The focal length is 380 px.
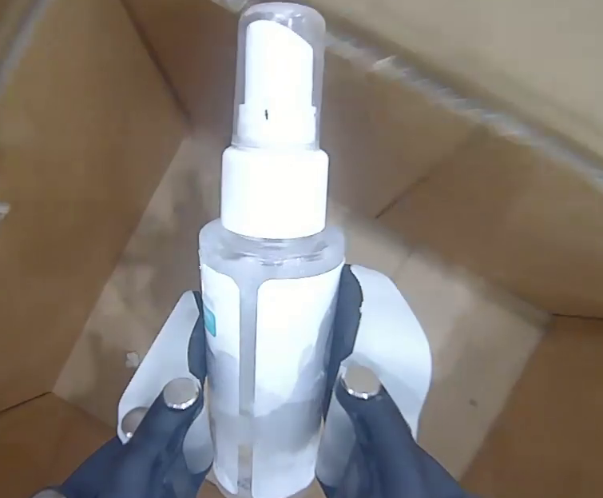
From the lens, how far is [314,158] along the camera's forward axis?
9.5 cm

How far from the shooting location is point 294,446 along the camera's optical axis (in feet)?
0.36

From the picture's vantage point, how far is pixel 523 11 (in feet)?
0.34

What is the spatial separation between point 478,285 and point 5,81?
275 millimetres

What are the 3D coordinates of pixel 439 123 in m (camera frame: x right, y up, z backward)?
(0.046, 0.042, -0.138)

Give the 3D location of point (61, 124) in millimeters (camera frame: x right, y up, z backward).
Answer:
(-99, 51, -156)

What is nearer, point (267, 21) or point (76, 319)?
point (267, 21)

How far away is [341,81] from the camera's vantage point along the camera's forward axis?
5.61 inches

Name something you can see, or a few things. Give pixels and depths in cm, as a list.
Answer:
- open brown cardboard box [576, 389]: 21.0 cm

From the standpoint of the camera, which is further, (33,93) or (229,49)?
(229,49)

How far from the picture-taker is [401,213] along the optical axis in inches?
9.15

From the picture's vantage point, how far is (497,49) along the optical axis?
0.365 ft

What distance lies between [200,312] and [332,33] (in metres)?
0.09

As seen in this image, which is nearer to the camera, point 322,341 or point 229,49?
point 322,341

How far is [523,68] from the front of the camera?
0.366 ft

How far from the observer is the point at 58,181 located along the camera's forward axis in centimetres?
16.9

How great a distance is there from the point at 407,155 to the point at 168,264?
0.18 m

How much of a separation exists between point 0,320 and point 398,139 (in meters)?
0.20
